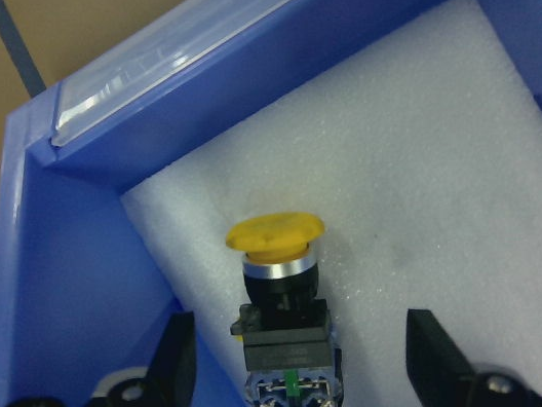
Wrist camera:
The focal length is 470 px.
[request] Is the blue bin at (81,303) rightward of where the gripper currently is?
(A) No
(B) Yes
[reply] (A)
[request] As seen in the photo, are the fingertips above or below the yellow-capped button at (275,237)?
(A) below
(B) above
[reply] (A)
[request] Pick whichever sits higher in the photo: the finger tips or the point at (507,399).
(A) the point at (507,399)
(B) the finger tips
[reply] (B)
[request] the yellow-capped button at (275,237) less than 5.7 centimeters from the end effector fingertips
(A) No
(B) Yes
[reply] (B)
